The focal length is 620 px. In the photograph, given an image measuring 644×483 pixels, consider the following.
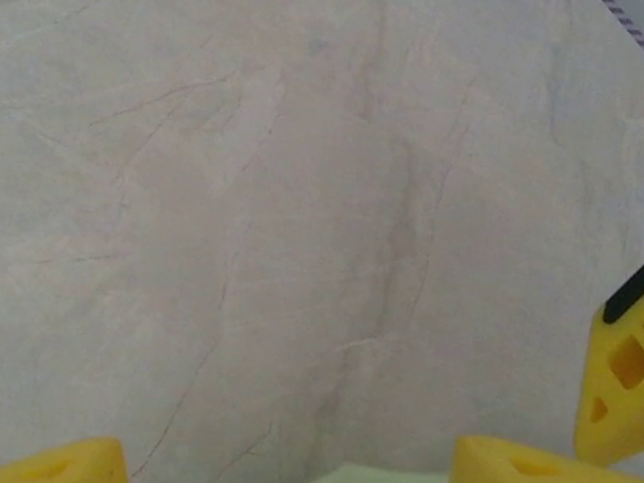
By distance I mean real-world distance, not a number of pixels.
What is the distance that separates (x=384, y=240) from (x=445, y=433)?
6.8 centimetres

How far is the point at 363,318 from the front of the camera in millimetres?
202

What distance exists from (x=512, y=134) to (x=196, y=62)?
17.1 centimetres

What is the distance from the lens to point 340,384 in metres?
0.186

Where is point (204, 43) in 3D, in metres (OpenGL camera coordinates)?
(-0.041, 0.068, -0.210)

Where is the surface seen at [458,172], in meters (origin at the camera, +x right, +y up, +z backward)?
(0.058, 0.029, -0.268)

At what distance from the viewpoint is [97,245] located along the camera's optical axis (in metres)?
0.157

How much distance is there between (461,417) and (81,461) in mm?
155

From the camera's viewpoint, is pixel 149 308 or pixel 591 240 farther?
pixel 591 240

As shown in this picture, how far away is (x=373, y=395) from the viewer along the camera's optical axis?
19.1 cm

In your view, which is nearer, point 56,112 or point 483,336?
point 56,112

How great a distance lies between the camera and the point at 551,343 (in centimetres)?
25.7

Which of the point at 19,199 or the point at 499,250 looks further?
the point at 499,250

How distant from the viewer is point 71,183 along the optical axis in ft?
0.525

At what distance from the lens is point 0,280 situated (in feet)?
0.459

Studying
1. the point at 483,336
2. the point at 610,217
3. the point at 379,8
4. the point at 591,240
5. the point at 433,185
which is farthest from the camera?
the point at 610,217

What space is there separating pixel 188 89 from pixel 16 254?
0.266 feet

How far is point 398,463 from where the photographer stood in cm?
18.6

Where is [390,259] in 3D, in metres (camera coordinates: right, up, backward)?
(0.024, -0.006, -0.221)

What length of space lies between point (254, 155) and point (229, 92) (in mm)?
25

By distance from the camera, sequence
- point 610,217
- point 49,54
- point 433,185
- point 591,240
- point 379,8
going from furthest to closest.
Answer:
point 610,217 → point 591,240 → point 379,8 → point 433,185 → point 49,54

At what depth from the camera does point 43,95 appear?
166mm

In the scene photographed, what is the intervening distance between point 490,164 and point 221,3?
13.9cm
